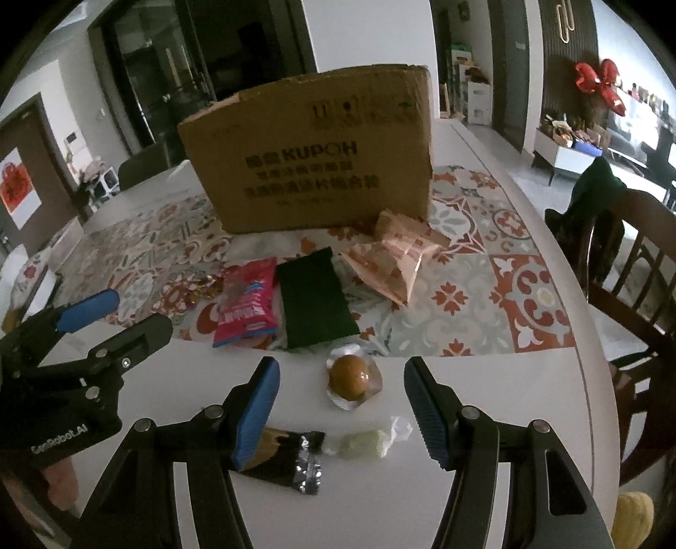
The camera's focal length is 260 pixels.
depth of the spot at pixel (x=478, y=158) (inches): 13
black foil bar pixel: (x=287, y=460)
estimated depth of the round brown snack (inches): 6
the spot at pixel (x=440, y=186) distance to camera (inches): 11
